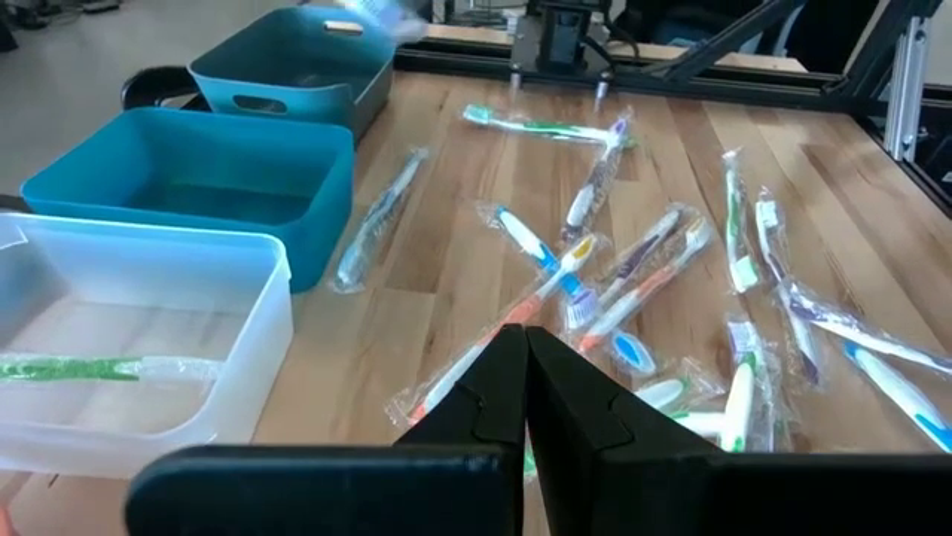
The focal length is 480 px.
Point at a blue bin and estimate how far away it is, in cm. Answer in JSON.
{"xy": [176, 168], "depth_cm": 41.3}
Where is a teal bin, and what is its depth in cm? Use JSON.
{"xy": [302, 67], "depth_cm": 57.6}
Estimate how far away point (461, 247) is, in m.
0.39
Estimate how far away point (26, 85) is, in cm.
238.7
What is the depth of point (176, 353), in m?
0.30
